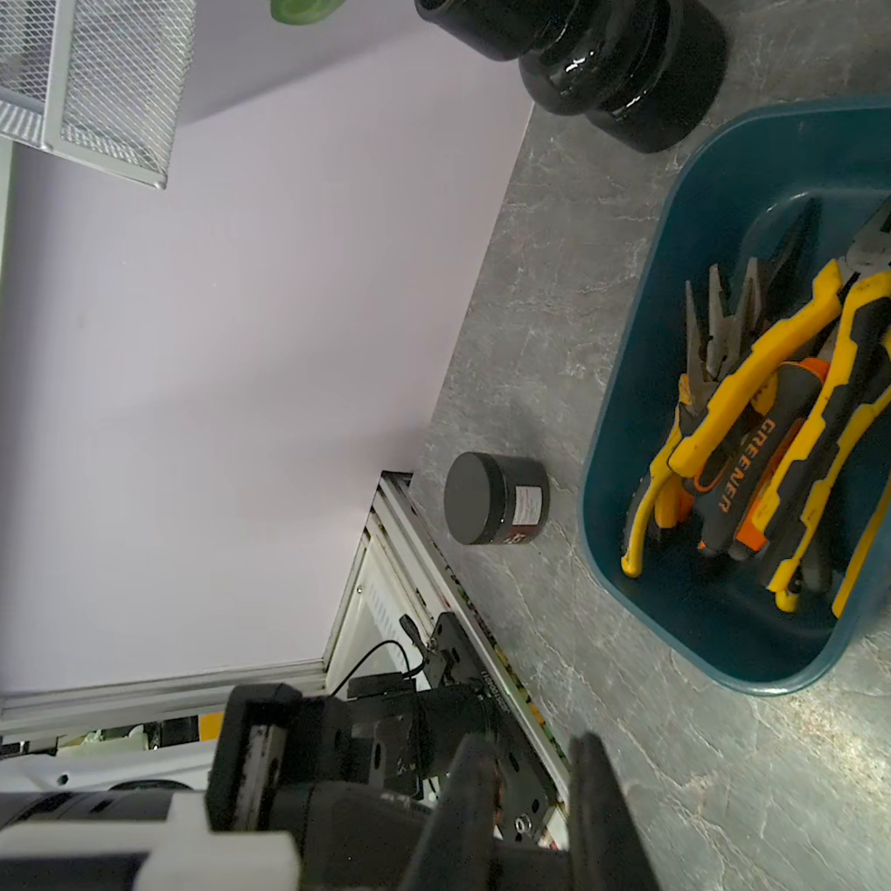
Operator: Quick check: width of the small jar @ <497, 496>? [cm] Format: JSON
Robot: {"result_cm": 8.6}
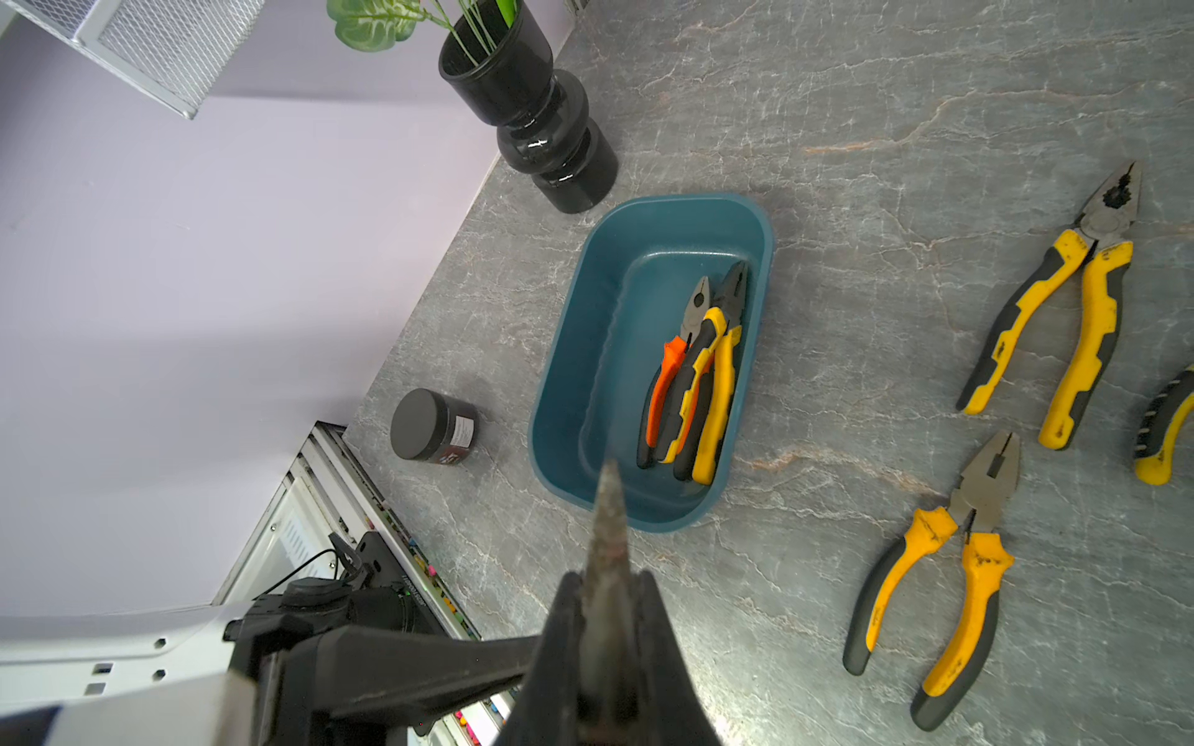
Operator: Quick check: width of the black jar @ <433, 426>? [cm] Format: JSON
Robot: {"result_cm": 8.5}
